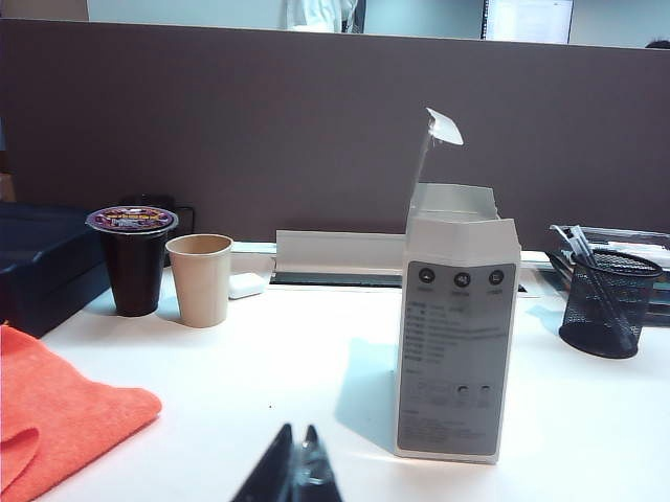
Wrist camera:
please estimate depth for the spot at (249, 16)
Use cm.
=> 204.6 centimetres or so.
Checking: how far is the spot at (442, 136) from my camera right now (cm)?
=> The camera is 28.9 centimetres from the spot at (442, 136).
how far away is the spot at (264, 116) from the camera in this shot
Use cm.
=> Maybe 71.8 centimetres.
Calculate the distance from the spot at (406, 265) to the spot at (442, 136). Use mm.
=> I get 85 millimetres.
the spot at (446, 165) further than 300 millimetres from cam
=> yes
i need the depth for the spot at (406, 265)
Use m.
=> I'd estimate 0.314 metres.
